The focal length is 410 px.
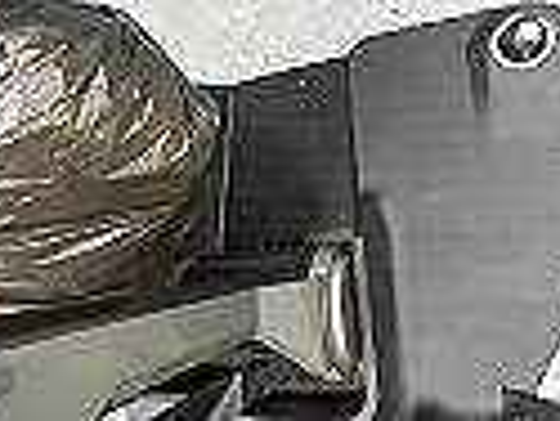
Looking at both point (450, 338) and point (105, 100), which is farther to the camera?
point (450, 338)

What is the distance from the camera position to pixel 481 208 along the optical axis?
36.9cm

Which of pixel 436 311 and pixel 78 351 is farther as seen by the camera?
pixel 436 311

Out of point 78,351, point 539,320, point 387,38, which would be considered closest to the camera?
point 78,351

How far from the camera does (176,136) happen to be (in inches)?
11.47

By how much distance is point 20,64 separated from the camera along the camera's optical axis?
0.239 metres

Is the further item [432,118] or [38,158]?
[432,118]

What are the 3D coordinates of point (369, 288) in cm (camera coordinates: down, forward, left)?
(7.5, 38.2, -8.6)

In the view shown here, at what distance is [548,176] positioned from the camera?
0.350m

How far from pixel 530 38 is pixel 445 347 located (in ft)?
0.981

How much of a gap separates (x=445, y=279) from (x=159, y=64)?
302 millimetres

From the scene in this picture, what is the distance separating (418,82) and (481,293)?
223 millimetres

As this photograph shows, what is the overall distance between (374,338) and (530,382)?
5.33 inches

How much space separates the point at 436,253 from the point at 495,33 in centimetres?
22.2

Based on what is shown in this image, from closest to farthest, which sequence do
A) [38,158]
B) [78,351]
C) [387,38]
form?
[78,351] → [38,158] → [387,38]

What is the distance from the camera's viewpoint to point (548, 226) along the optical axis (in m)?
0.343

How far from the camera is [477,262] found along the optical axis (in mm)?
361

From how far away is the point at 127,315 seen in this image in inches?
7.49

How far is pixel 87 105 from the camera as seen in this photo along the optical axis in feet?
0.829

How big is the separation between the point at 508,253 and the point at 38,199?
0.367 metres

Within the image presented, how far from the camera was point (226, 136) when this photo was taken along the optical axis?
55.5 centimetres

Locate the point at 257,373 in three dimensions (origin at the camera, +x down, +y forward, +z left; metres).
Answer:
(0.116, 0.288, 0.015)

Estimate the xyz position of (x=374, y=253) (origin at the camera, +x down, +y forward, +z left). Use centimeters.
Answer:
(4.2, 39.3, -9.3)
